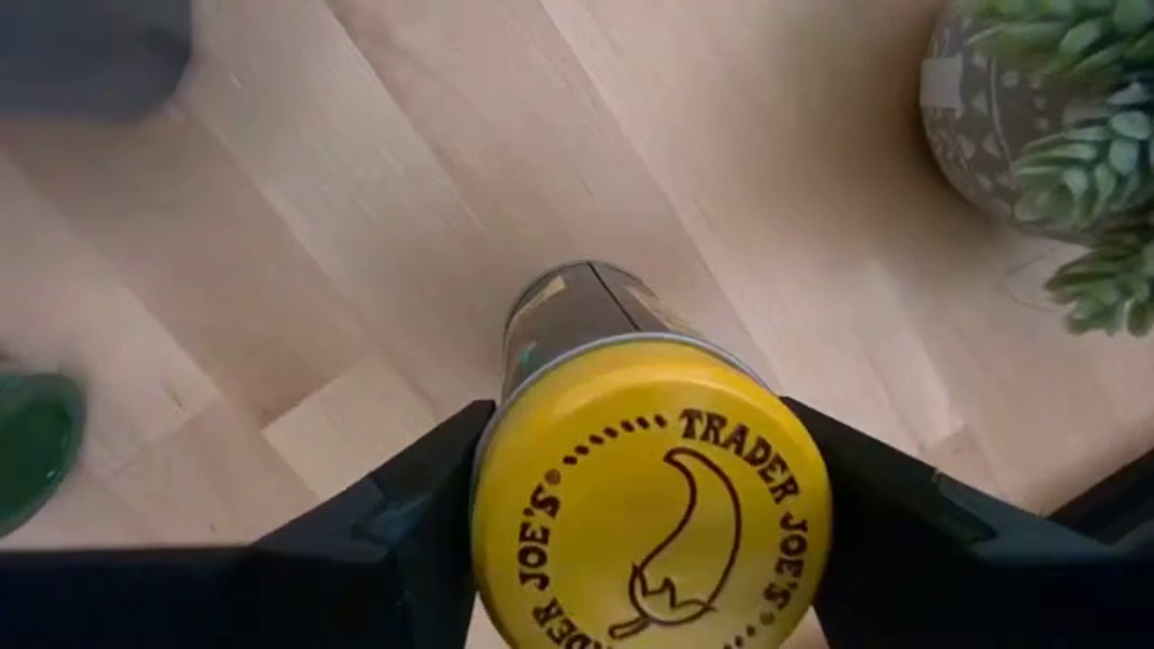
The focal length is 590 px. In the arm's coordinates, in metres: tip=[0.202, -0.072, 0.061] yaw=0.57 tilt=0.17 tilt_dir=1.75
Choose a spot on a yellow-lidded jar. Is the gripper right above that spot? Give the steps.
Yellow-lidded jar: pixel (646, 491)
Where the gripper would land: (629, 424)
Gap right in the picture ≈ -0.004 m
Gap up in the picture ≈ 0.005 m, ignoring height (the point only appears below the landing spot because of the viewpoint)
Picture right, in the arm's axes = (cos(yaw), sin(yaw)) = (cos(0.57), sin(0.57)) = (0.842, 0.540)
Picture up, in the arm's axes = (-sin(yaw), cos(yaw)) = (-0.540, 0.842)
Move = gap right × picture right + gap up × picture up = -0.004 × (0.842, 0.540) + 0.005 × (-0.540, 0.842) = (-0.006, 0.002) m
New position = tip + move = (0.202, -0.072) + (-0.006, 0.002) = (0.196, -0.070) m
Length of the move = √((-0.006)² + 0.002²) = 0.006 m
Lined up (within 0.02 m)? 0.006 < 0.02, so yes
